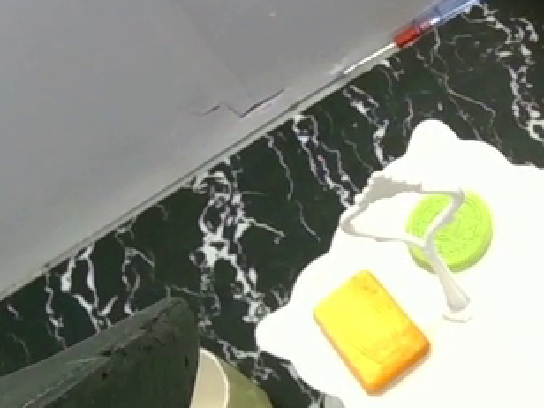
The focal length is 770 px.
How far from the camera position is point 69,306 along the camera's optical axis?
0.80 m

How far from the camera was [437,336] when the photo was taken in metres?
0.35

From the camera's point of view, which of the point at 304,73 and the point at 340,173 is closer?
the point at 340,173

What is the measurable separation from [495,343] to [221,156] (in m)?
0.51

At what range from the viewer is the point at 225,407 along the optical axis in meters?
0.55

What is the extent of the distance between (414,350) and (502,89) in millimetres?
429

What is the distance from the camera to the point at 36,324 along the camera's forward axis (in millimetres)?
811

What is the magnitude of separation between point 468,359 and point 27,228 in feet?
1.94

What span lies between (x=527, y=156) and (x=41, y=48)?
16.84 inches

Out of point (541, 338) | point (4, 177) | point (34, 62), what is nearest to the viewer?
point (541, 338)

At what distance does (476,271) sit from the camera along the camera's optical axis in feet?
1.17

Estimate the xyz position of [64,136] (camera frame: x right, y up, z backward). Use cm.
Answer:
(-18.6, 6.2, -76.9)

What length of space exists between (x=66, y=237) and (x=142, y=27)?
9.63 inches

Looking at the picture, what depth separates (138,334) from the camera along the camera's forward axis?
0.418 feet

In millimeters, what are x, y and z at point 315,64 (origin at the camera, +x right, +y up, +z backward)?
(49, 144, -802)

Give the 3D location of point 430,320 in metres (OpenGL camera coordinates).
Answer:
(0.076, -0.056, -0.356)

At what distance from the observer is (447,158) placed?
385 millimetres

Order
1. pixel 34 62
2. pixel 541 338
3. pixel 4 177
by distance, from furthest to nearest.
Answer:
pixel 4 177, pixel 34 62, pixel 541 338

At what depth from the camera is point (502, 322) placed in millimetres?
337

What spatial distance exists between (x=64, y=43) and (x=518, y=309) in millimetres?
500

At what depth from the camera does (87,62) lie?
724 mm

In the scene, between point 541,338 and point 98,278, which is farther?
point 98,278

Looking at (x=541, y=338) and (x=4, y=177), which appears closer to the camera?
(x=541, y=338)
